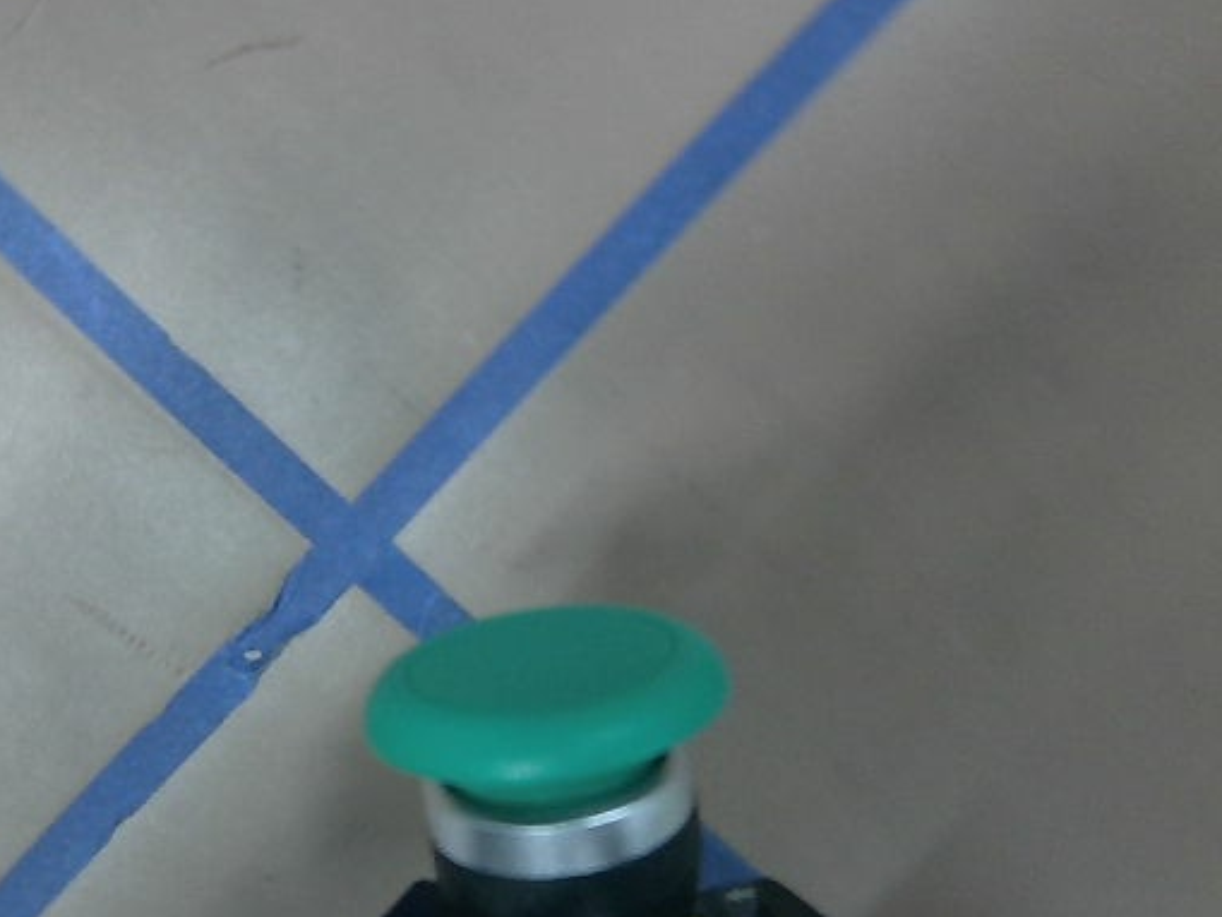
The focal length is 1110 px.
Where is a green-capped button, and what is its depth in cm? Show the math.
Location: (553, 706)
Opposite edges: (367, 726), (725, 690)
Span in pixels = √((725 − 367)² + (726 − 690)²) = 360 px
Physical span ≈ 4.2 cm
Depth = focal length × physical span ÷ span in pixels = 1110 × 4.2 ÷ 360 = 12.9 cm
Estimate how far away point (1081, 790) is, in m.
0.21
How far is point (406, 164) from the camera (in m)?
0.19
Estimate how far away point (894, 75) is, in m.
0.19
